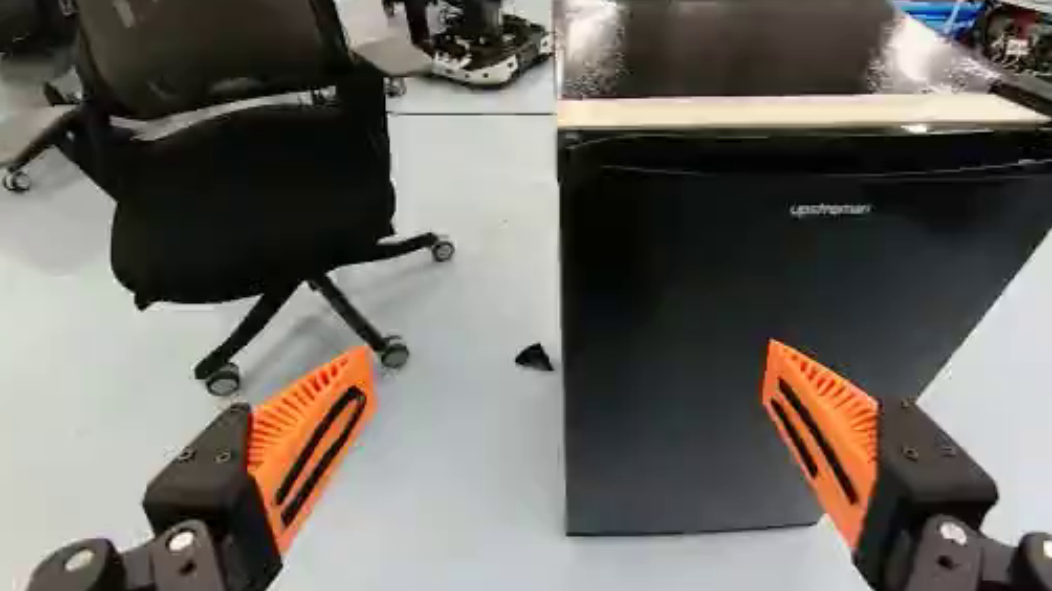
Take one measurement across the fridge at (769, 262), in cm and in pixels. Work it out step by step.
Real size ≈ 44.8 cm
Opposite edges: (561, 267), (1028, 257)
Apparent size = sqrt((1028 - 561)^2 + (267 - 257)^2) = 467 px
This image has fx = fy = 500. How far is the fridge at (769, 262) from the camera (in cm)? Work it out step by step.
Depth = focal length * real size / apparent size = 500 * 44.8 / 467 = 48.0 cm
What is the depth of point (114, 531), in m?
0.916
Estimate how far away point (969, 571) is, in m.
0.097
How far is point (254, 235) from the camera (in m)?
0.823
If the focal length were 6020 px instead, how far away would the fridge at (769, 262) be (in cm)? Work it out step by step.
Depth = focal length * real size / apparent size = 6020 * 44.8 / 467 = 577.5 cm
